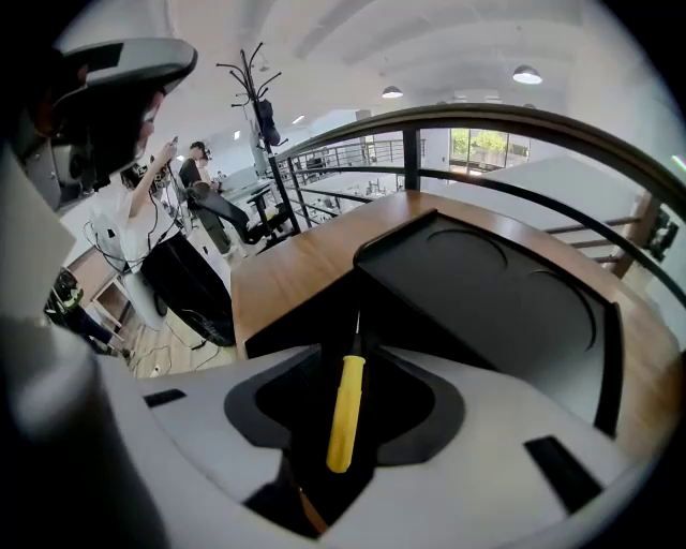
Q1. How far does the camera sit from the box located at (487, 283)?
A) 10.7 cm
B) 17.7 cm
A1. A) 10.7 cm

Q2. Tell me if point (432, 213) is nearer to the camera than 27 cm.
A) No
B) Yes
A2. B) Yes

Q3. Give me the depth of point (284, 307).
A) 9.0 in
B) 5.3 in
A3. A) 9.0 in

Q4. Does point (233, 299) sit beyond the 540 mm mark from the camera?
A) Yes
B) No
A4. B) No

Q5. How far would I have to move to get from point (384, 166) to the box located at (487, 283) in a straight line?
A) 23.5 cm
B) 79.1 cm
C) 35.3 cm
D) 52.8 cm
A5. B) 79.1 cm

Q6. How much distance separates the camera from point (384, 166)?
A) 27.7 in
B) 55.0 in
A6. A) 27.7 in

